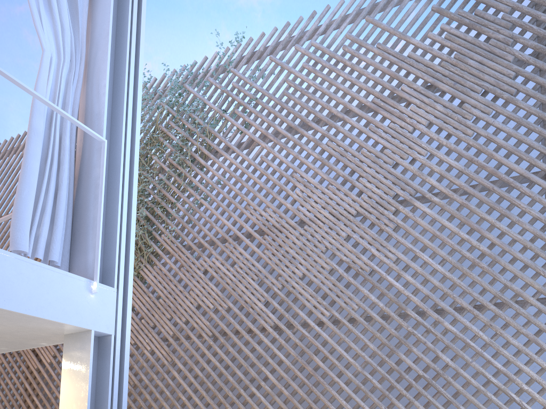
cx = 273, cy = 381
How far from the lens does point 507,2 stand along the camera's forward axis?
2.74 m

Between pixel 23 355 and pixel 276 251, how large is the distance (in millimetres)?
2772

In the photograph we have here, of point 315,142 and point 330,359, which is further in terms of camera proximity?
point 315,142

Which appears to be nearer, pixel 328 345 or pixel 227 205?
pixel 227 205

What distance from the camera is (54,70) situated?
4.97 ft

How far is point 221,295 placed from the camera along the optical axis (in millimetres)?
3393

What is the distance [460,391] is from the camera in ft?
8.53

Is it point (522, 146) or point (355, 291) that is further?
point (522, 146)

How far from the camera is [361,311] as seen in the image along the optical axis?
13.6 ft

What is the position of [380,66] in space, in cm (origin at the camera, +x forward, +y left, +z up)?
(305, -75, 219)

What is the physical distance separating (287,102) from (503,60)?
4.92ft

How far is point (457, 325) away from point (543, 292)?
3.99 feet

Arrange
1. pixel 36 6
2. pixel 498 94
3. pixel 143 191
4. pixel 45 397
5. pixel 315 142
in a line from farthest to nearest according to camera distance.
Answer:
pixel 45 397 > pixel 143 191 > pixel 315 142 > pixel 498 94 > pixel 36 6

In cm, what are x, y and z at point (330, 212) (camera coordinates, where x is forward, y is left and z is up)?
(309, -40, 119)

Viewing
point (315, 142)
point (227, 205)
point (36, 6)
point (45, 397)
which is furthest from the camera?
point (45, 397)

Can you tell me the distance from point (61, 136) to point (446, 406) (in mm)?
2363

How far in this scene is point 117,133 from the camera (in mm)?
1611

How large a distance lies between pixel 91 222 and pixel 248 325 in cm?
183

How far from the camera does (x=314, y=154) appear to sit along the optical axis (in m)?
3.19

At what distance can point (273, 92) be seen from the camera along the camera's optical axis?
3.48 meters

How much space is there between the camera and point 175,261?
12.1 feet

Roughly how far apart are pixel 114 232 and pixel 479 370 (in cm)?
210

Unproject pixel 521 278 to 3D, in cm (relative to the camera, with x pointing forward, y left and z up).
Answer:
(254, -144, 59)
